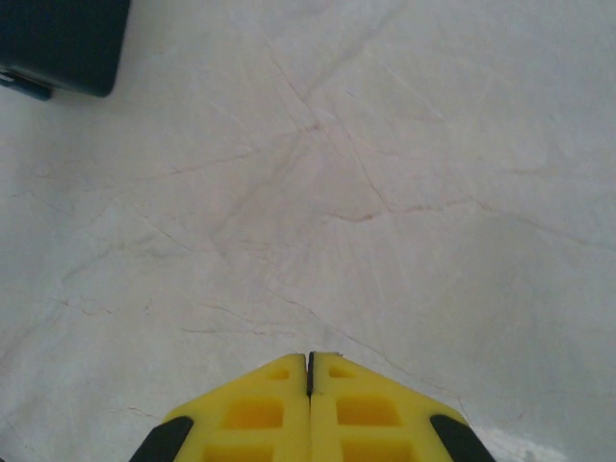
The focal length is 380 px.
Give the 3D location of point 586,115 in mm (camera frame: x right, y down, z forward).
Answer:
(108, -45, 143)

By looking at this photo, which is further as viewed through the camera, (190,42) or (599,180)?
(190,42)

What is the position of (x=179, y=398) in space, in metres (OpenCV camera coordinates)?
(-0.078, 0.105, 0.236)

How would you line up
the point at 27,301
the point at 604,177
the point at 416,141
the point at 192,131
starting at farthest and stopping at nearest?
the point at 27,301 > the point at 192,131 > the point at 416,141 > the point at 604,177

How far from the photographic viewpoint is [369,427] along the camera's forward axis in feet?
0.201

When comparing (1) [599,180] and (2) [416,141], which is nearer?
(1) [599,180]

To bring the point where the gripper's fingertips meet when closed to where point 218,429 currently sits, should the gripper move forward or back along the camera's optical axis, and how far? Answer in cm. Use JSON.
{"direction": "back", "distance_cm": 3.1}

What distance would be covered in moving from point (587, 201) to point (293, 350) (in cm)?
14.8

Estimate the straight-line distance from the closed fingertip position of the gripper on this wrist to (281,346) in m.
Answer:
0.114

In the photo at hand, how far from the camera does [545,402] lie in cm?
14.9

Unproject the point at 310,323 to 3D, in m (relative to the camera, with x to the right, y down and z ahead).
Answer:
(0.004, 0.047, 0.195)

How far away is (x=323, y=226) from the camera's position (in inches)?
7.57

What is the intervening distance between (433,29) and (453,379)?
0.512 feet

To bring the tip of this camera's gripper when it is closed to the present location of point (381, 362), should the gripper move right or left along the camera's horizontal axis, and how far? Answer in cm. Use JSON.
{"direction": "right", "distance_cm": 3.6}

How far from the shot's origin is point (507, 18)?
15.6 cm

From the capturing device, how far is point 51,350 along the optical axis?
0.975 ft

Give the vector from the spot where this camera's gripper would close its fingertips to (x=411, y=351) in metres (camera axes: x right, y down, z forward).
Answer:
(0.048, 0.020, 0.080)

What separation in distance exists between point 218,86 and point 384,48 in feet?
0.327

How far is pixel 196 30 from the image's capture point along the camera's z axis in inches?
9.08

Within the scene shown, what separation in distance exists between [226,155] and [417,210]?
113mm

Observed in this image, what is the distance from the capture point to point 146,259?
0.249 metres

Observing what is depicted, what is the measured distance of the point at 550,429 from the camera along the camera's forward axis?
0.486ft

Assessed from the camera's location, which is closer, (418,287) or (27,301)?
(418,287)

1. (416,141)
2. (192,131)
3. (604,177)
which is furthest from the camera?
(192,131)

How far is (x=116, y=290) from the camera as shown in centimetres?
26.2

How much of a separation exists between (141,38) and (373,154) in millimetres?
185

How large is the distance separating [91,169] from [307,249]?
18.4 cm
